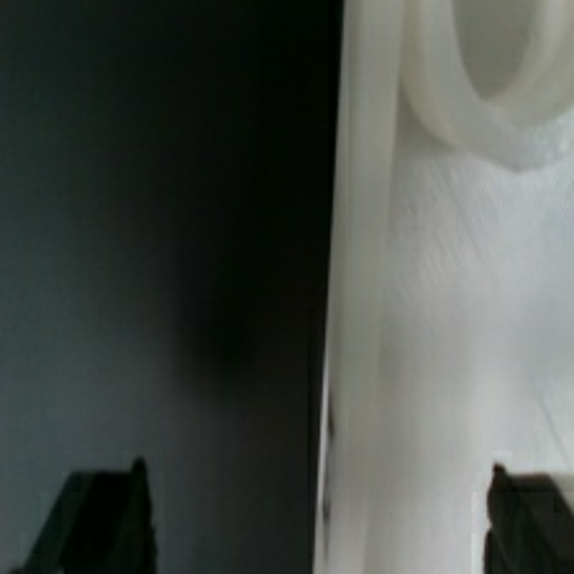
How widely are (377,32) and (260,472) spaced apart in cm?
6.6

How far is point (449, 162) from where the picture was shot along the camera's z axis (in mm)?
90

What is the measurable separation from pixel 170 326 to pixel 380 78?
59mm

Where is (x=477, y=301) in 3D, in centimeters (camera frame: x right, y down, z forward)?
(4.3, 0.2, 9.4)

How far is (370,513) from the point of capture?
103 millimetres

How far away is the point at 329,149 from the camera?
0.304 ft

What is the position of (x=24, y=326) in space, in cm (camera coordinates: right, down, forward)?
(-6.7, 0.6, 10.1)

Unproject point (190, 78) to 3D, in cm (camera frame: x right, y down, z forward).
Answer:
(-2.3, -2.6, 9.1)

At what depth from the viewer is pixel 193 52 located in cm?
9.0

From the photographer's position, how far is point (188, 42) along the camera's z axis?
90 mm

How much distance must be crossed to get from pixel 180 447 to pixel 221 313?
2.3 centimetres

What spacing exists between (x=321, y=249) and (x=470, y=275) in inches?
1.34

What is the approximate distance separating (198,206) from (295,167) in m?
0.023

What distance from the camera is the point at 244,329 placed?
9.9 centimetres

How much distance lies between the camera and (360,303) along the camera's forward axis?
0.314ft

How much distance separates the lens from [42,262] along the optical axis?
0.099 m

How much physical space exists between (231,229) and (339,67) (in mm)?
32

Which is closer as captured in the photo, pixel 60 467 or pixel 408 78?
pixel 408 78

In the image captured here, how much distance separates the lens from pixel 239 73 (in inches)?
3.57
